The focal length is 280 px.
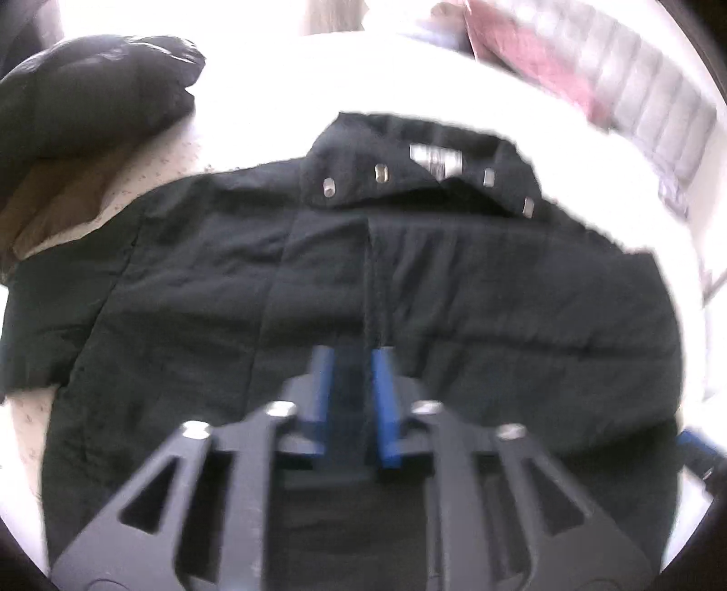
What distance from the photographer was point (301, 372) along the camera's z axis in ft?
0.50

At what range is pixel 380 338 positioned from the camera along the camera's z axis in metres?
0.16

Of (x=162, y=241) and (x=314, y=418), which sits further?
(x=162, y=241)

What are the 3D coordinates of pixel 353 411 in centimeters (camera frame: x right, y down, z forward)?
(-0.1, 6.5, 14.2)

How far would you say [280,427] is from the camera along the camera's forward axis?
72 millimetres

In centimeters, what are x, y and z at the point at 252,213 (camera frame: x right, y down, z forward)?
(-8.4, -6.4, 21.4)

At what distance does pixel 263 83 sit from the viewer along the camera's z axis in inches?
20.98

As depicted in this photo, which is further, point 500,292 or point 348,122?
point 348,122

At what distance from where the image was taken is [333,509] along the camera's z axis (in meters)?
0.11

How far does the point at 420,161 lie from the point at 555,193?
263 mm

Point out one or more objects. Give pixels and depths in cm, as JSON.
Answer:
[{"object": "black padded jacket", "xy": [226, 281], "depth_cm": 17.5}]

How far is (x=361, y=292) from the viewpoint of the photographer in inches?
7.05

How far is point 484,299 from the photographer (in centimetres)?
18.0

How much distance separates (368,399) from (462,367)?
2.40 inches

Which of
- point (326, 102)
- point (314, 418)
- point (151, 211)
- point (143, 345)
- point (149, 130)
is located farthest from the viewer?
point (326, 102)

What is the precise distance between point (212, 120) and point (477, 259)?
501 mm

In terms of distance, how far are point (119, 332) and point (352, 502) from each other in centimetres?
18.4

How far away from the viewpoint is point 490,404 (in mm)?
145
